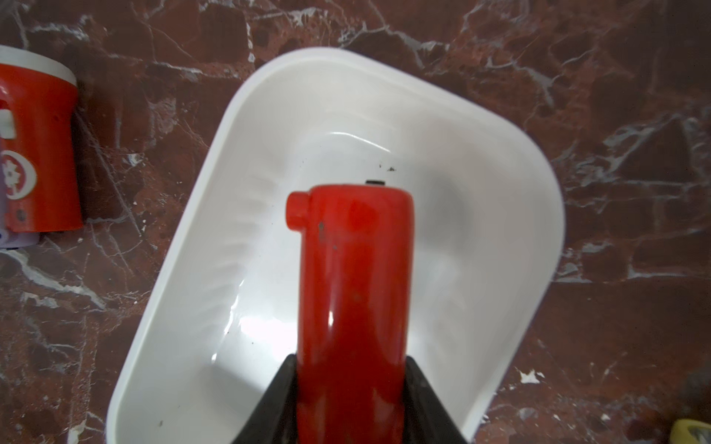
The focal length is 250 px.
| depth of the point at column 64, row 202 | 18.8 centimeters. |
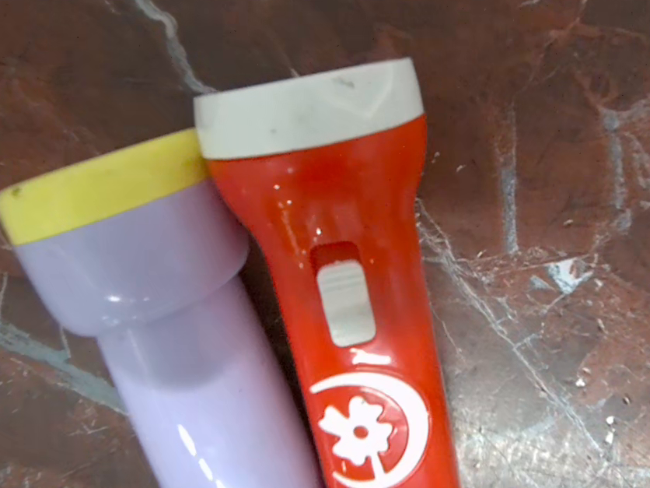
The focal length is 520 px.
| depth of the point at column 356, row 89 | 9.7 centimeters. |
